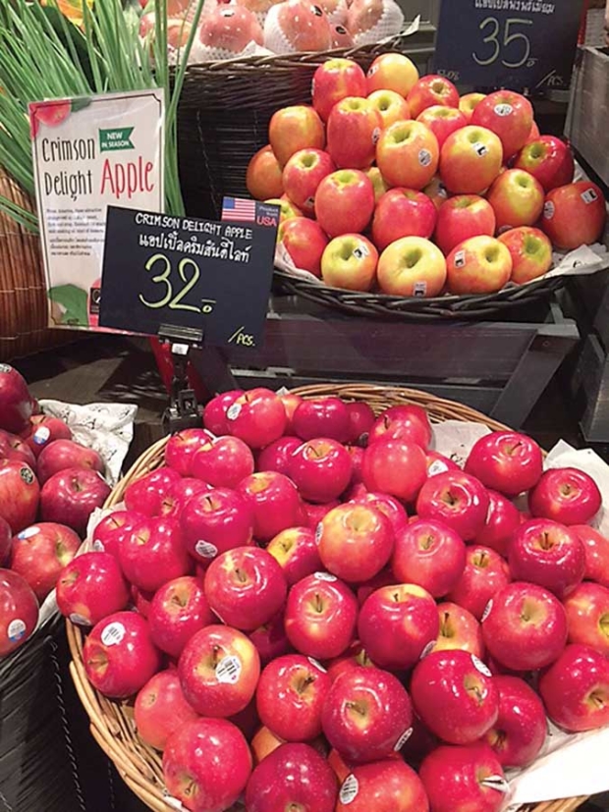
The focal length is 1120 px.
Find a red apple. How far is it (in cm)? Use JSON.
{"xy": [366, 715], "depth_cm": 90.8}
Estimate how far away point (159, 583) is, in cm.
104.5
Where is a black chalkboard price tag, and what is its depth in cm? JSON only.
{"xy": [190, 273], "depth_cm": 117.5}
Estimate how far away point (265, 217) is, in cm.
119.3
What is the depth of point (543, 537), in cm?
102.2
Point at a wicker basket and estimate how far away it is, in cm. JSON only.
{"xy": [249, 112], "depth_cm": 145.8}
